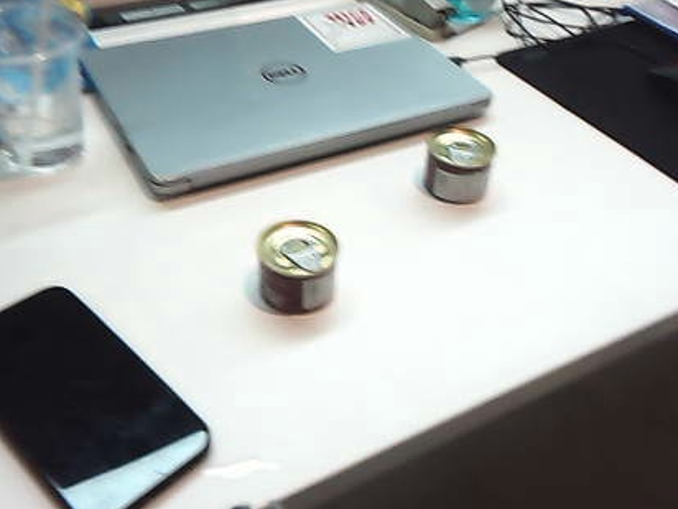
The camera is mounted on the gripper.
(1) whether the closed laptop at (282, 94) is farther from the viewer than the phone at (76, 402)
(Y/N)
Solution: Y
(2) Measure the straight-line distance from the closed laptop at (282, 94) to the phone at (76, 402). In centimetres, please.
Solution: about 34.4 cm
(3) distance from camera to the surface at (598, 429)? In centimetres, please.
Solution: about 134.9 cm
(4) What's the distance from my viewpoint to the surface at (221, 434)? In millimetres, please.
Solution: about 421 mm
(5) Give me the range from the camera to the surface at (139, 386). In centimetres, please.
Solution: about 42.9 cm
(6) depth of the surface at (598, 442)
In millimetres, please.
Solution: about 1328 mm
